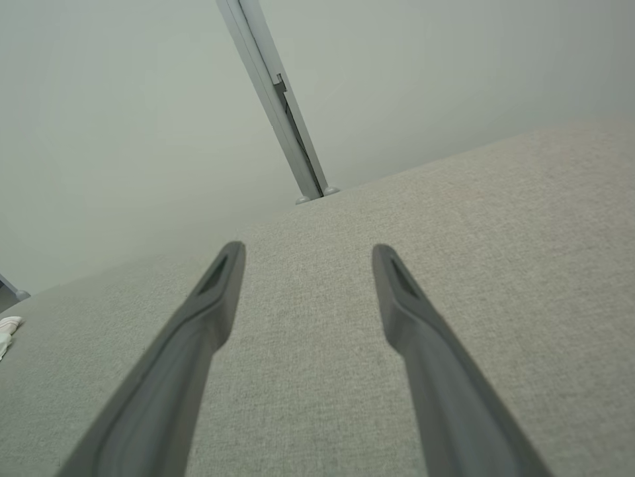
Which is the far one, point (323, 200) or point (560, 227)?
point (323, 200)
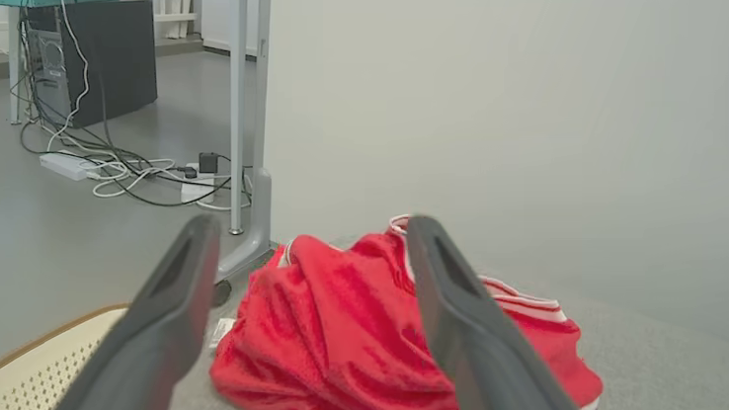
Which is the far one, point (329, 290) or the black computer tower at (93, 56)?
black computer tower at (93, 56)
